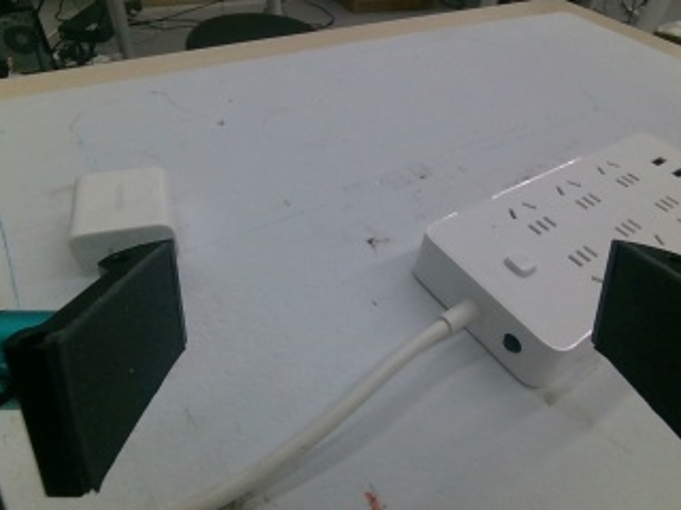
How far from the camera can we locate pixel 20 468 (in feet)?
0.54

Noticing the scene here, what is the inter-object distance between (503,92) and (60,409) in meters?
0.43

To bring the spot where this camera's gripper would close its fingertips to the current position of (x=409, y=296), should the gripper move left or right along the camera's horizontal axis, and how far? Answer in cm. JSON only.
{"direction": "right", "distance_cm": 2.4}

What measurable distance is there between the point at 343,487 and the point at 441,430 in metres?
0.05

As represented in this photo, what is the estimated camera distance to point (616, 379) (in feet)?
0.69

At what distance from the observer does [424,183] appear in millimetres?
304

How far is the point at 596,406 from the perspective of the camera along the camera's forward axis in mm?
200

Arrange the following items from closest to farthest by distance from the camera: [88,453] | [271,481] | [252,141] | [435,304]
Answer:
[88,453] < [271,481] < [435,304] < [252,141]

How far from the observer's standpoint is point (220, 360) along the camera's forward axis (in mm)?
201

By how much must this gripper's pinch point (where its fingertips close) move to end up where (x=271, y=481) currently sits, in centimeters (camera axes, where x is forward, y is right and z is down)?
(5.5, -3.6, 7.5)

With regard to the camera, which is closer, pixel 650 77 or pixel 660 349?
pixel 660 349

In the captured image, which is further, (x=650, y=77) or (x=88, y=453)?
(x=650, y=77)

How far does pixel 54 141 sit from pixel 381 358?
0.26 metres

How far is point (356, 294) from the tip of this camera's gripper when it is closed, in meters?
0.12

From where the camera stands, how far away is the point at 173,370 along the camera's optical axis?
0.19 metres

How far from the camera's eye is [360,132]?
34.2 centimetres

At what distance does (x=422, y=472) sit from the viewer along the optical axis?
17.4cm

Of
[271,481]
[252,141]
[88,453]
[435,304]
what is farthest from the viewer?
[252,141]

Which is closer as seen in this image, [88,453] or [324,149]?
[88,453]

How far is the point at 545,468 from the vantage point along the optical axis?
17.9 centimetres

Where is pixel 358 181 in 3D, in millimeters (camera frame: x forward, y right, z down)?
(300, 12, -48)

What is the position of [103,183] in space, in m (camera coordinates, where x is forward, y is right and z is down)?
(0.235, -0.120, -0.036)

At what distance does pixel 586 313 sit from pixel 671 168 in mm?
160

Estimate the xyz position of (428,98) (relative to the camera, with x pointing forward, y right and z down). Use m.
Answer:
(0.389, 0.075, -0.132)

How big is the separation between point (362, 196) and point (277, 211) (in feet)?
0.18

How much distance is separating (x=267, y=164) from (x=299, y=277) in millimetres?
100

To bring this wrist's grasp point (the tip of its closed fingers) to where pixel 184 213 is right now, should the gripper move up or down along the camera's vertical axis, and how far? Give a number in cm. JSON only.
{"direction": "up", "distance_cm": 3.1}
